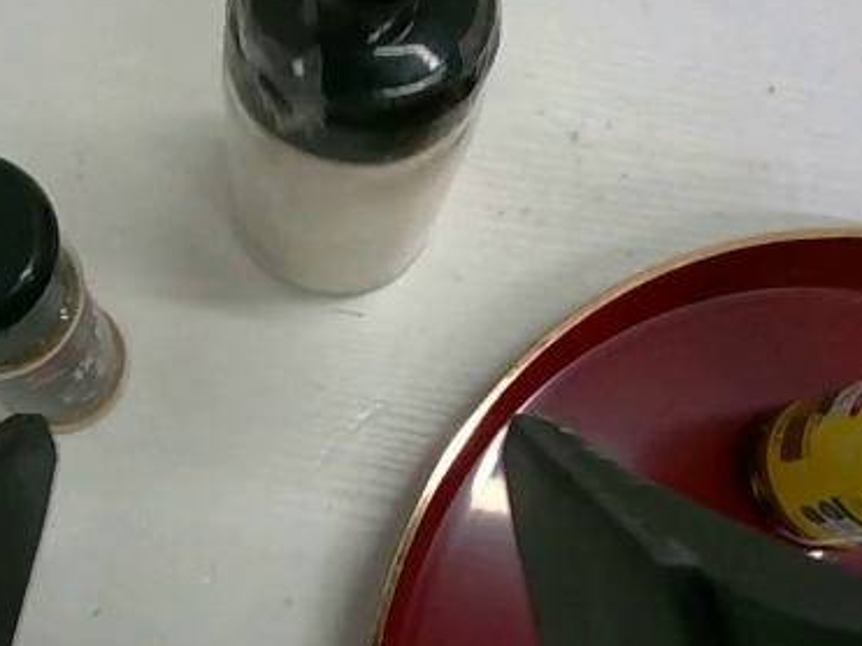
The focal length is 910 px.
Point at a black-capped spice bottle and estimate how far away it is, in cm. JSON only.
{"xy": [363, 8], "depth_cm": 17.7}
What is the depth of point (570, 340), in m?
0.260
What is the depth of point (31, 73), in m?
0.299
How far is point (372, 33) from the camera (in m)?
0.180
